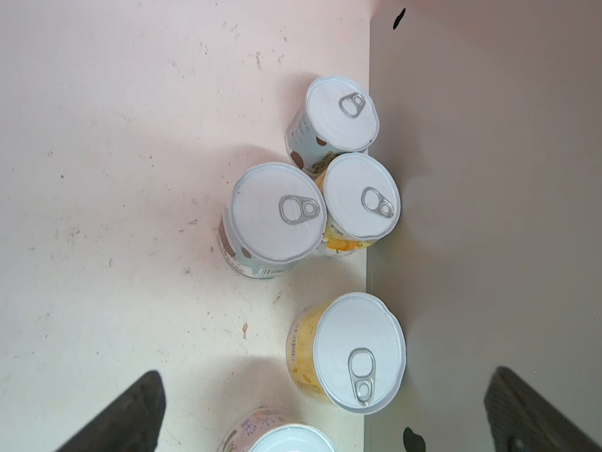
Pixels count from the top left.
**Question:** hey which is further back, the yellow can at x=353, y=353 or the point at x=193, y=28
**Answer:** The point at x=193, y=28 is further away.

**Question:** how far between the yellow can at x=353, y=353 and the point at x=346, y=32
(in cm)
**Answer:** roughly 37 centimeters

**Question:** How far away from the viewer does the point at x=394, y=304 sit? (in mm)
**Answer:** That's 273 millimeters.

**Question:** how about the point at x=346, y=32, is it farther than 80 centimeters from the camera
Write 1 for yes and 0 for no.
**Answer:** 0

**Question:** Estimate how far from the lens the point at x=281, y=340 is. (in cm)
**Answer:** Somewhere near 28 centimeters.

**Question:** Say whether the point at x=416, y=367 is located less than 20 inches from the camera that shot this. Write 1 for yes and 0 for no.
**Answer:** 1

